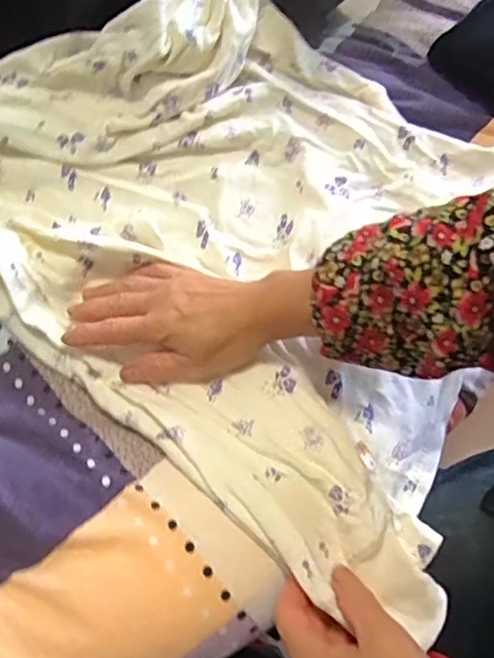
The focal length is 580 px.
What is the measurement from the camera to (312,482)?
38.9cm

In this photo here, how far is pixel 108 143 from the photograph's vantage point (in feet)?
1.658

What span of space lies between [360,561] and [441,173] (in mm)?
322

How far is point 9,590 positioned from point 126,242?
25.5cm

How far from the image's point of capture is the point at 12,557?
15.34 inches

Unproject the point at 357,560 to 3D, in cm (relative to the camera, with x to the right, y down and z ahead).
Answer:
(7.0, 14.6, 37.9)

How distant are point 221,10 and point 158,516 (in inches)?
16.40

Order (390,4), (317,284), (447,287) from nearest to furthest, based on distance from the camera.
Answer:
(447,287) < (317,284) < (390,4)

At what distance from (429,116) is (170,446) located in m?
0.373

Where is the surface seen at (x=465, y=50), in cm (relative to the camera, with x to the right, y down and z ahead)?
(20.6, -26.2, 53.7)

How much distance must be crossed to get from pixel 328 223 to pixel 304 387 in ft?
0.454

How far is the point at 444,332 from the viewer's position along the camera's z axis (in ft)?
1.083

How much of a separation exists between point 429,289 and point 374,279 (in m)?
0.032

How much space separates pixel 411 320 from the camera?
0.342m

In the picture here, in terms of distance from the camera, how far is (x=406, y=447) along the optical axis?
434 millimetres

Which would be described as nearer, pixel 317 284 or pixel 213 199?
pixel 317 284

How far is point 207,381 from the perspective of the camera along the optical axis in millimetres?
430

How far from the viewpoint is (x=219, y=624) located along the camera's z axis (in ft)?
1.201

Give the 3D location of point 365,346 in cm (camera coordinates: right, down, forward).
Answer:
(7.4, 1.1, 36.4)

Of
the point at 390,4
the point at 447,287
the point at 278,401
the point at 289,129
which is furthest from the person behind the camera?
the point at 390,4

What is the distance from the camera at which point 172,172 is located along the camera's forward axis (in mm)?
509

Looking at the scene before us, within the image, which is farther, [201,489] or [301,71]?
[301,71]
